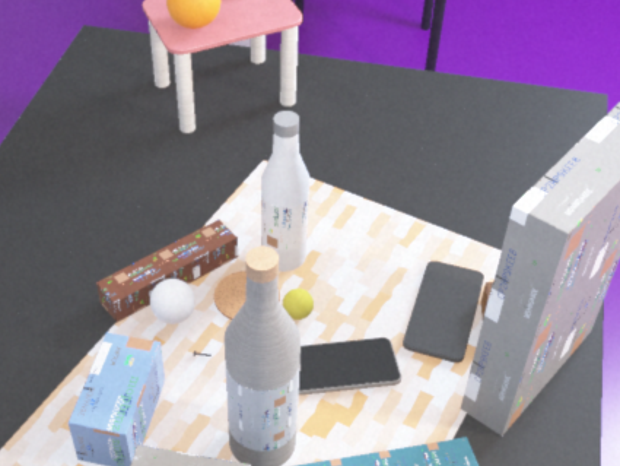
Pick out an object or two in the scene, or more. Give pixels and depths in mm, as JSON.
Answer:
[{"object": "bottle", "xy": [261, 370], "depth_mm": 904}, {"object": "ball", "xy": [298, 303], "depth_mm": 1161}]

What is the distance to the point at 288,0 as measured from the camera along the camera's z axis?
1435 millimetres

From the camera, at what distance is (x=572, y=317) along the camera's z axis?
1.059 m

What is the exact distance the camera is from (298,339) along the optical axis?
0.924m

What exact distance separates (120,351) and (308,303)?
0.815 feet

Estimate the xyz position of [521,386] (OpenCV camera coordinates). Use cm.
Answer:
(22.3, 16.3, 102.7)

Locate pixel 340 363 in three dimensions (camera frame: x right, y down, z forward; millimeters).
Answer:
(36, 156, 1133)

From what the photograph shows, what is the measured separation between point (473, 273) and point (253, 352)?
0.441 meters

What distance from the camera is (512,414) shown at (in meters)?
1.066

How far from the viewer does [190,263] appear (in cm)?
120.0

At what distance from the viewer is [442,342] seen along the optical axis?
1.162 metres

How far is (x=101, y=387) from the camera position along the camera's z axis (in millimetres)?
1011

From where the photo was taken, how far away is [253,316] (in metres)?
0.884

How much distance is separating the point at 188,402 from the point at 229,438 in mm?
83
